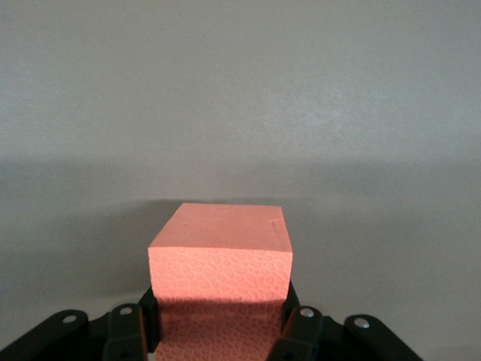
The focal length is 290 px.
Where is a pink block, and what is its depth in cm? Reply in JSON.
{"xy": [221, 257], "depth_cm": 11.8}
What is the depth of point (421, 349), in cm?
29.8
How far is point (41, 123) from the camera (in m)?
0.203
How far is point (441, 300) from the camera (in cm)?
29.5
